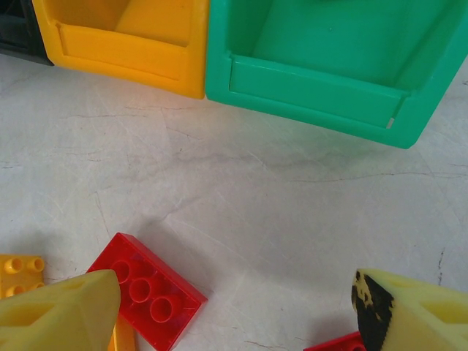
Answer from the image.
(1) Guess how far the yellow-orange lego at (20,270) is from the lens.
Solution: 16.9 cm.
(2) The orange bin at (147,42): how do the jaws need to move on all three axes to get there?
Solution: 5.3 cm left, 6.9 cm up, 12.6 cm forward.
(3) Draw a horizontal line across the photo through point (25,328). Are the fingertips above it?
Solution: Yes.
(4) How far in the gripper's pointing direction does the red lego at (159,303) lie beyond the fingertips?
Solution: 4.0 cm.
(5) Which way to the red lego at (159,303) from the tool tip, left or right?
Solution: Left.
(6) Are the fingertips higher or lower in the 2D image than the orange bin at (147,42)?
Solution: Lower.
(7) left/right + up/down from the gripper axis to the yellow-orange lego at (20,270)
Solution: 12.7 cm left, 5.2 cm down.
